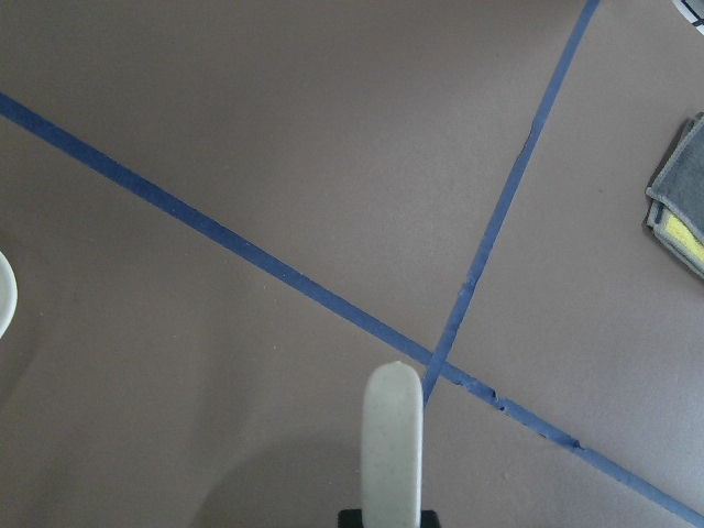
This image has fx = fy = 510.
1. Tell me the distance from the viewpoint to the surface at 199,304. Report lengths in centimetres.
27.8
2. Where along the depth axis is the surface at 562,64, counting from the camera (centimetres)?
40.0
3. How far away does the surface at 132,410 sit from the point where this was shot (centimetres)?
26.0
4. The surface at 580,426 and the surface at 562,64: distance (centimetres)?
27.5
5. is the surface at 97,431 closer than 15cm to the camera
no
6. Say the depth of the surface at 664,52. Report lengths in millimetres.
449
